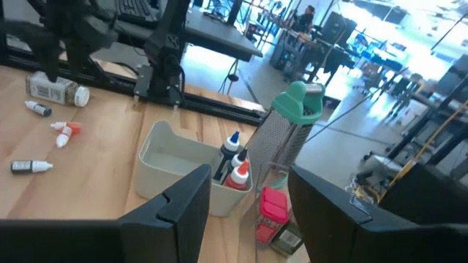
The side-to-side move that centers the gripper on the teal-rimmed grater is 7.8 cm to the right.
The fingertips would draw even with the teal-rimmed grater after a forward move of 36.0 cm.
